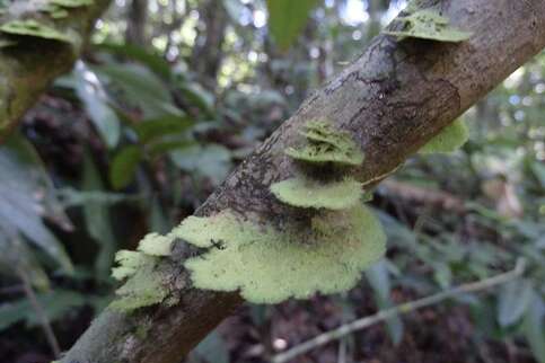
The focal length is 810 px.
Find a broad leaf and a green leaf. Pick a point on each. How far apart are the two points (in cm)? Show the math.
Broad leaf: pixel (96, 104), depth: about 93.8 cm
Green leaf: pixel (98, 220), depth: about 97.2 cm
Gap across the image: about 13.5 cm
Depth gap = 97.2 - 93.8 = 3.4 cm
Straight-line distance = sqrt(gap across the image^2 + depth gap^2) = sqrt(13.5^2 + 3.4^2) = 13.9 cm
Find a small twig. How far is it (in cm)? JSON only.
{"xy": [395, 312], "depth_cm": 102.9}
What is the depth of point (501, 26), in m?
0.522
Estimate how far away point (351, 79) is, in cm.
52.8
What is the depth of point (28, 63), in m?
0.687
